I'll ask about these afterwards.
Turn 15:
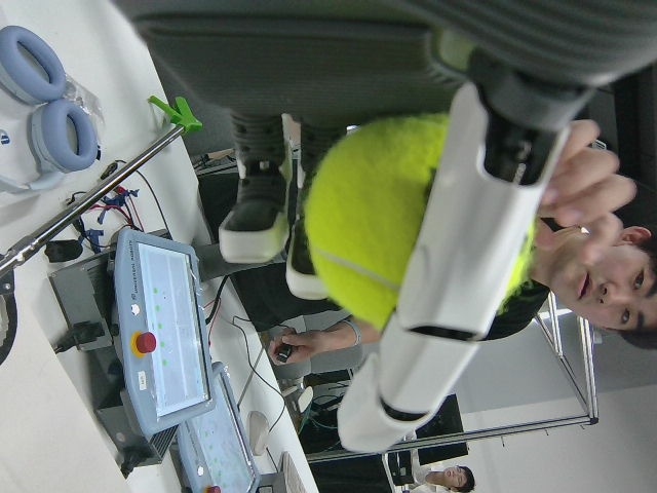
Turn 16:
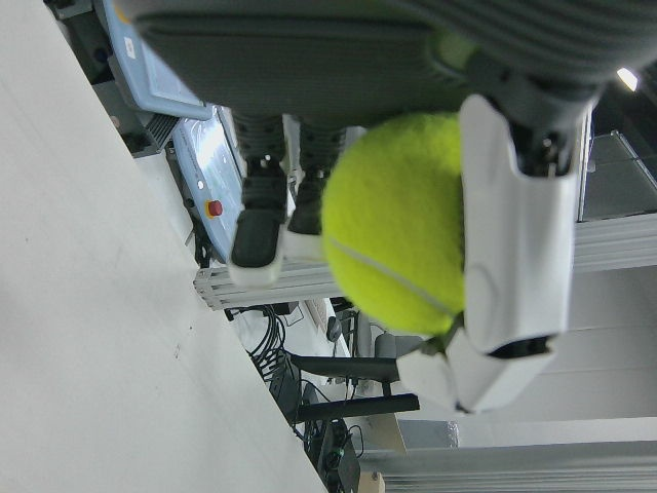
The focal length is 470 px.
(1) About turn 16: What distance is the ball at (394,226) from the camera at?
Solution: Roughly 10.5 cm from the viewpoint.
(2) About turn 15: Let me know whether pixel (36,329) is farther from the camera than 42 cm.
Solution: Yes
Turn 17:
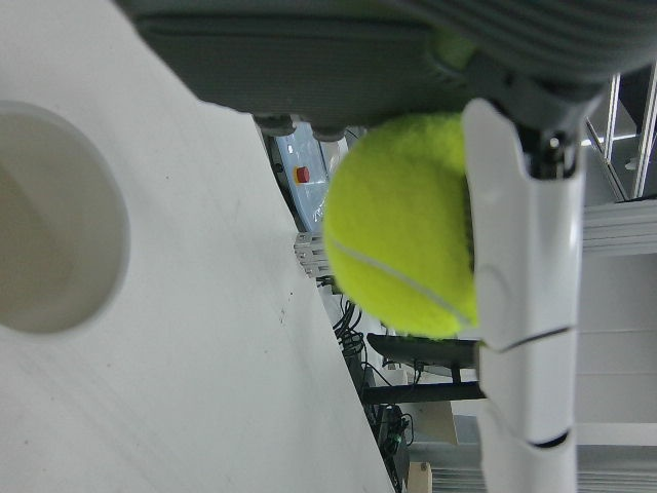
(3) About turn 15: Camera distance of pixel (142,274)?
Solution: Around 71.8 cm.
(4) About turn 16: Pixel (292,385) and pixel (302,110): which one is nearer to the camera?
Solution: Pixel (302,110) is in front.
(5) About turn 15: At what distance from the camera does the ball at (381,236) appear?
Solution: The depth is 10.9 cm.
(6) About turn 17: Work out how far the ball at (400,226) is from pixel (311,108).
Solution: About 3.2 cm apart.
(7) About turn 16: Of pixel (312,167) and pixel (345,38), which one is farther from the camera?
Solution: The more distant is pixel (312,167).
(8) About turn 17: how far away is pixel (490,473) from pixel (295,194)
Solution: Straight line: 74.6 cm.
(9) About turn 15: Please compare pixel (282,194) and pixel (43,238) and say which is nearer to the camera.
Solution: Going with pixel (282,194).
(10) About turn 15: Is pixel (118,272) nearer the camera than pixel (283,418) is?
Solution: Yes
